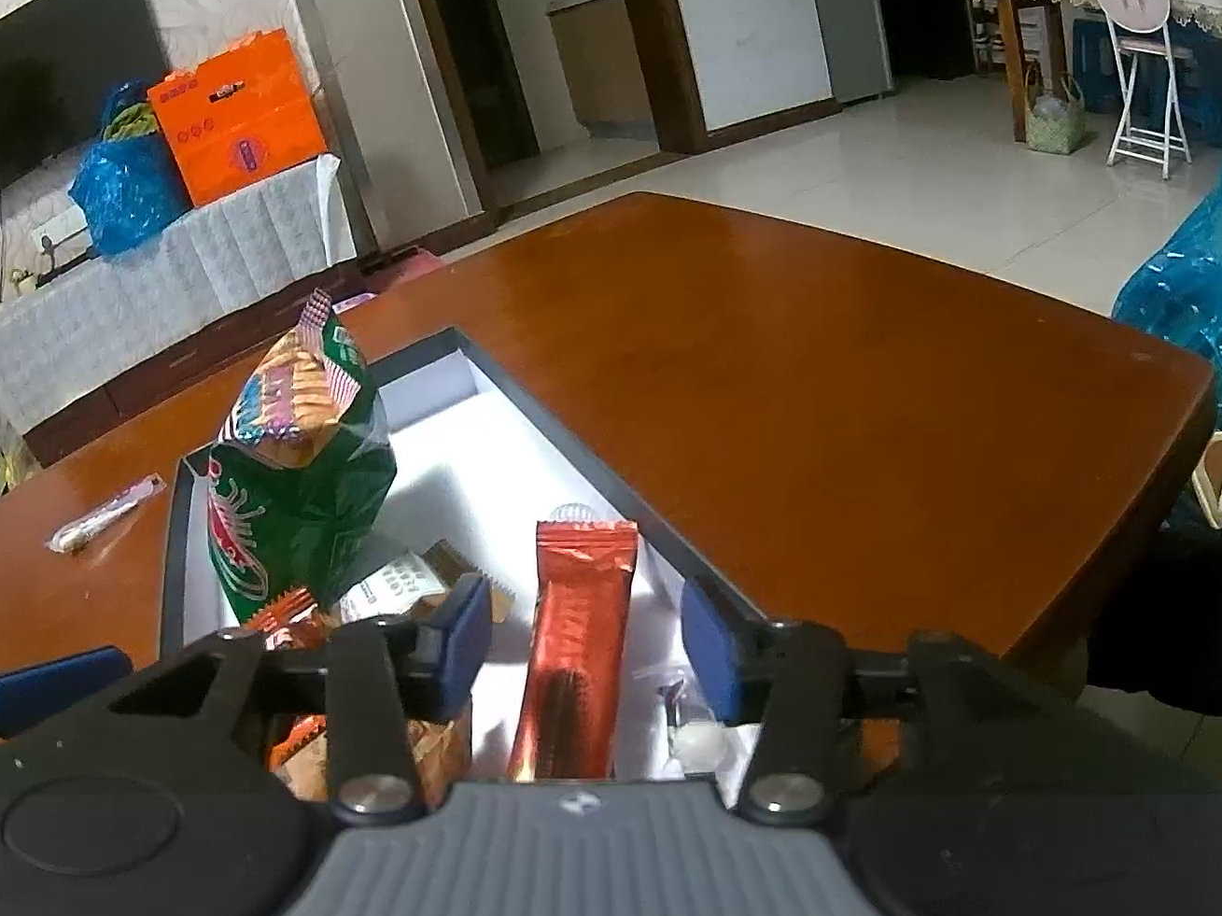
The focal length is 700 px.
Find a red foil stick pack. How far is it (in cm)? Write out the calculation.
Position in the image: (575, 641)
Edge pixels: (531, 646), (623, 657)
Apparent size = sqrt((623 - 531)**2 + (657 - 646)**2) = 93 px
Physical size ~ 2.6 cm
Depth = focal length * physical size / apparent size = 700 * 2.6 / 93 = 19.6 cm
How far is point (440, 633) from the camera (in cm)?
9.5
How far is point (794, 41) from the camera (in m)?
2.766
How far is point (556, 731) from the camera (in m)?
0.143
